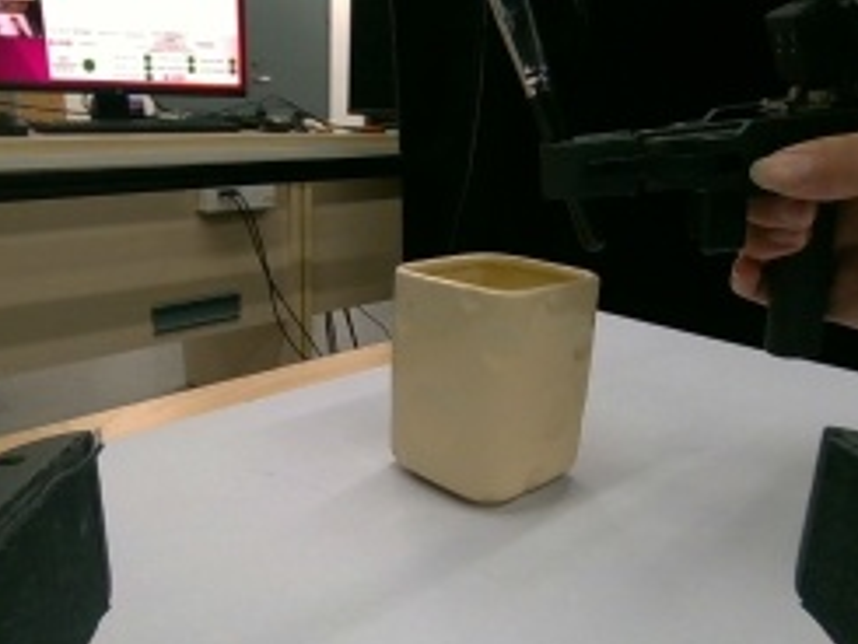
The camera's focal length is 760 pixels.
Prompt: If the goal is to get the monitor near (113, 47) nearer the photo's vertical midline, should I tap its left or right side?
Response: Left

Prompt: Quick one: tapping the monitor to move it farther from the cream square cup. right or left side, as seen in the image?
Response: Right

